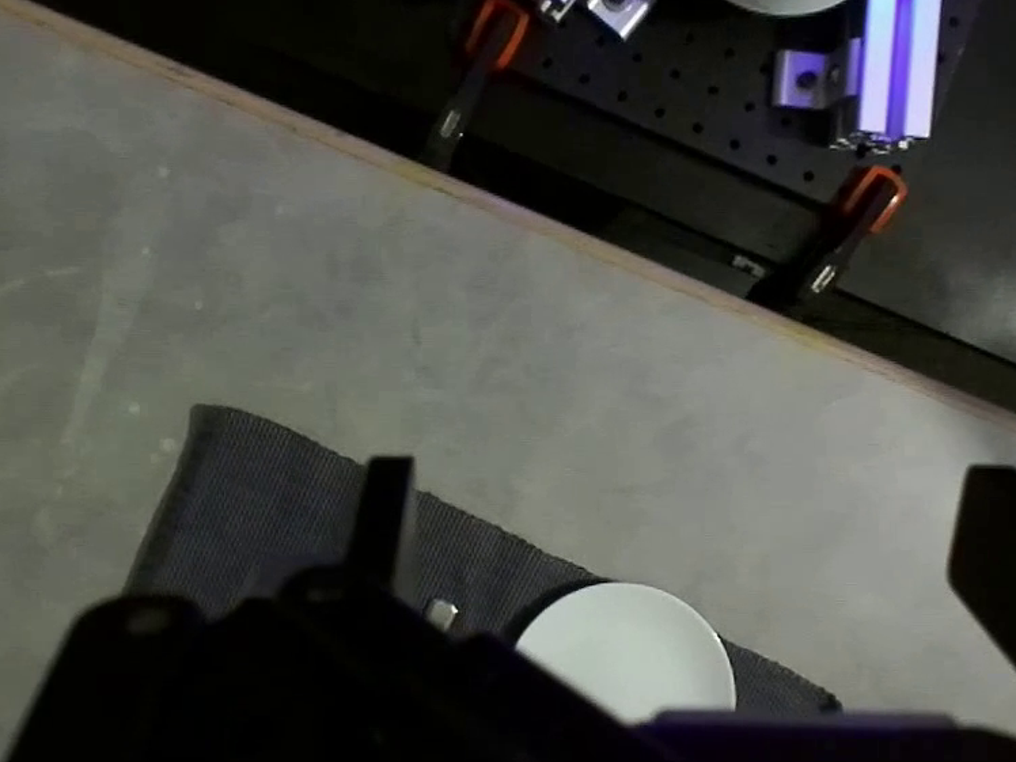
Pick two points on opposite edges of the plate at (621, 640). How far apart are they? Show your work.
True span ≈ 11.8 cm
Edge pixels: (560, 598), (721, 709)
Span in pixels = √((721 - 560)² + (709 - 598)²) = 196 px
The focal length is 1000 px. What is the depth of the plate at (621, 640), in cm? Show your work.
Distance = focal length × true span / span in pixels = 1000 × 11.8 / 196 = 60.2 cm
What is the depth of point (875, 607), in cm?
61.8
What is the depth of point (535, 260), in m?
0.603
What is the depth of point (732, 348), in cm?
61.0
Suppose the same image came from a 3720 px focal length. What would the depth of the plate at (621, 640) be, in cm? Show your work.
Distance = focal length × true span / span in pixels = 3720 × 11.8 / 196 = 224.0 cm
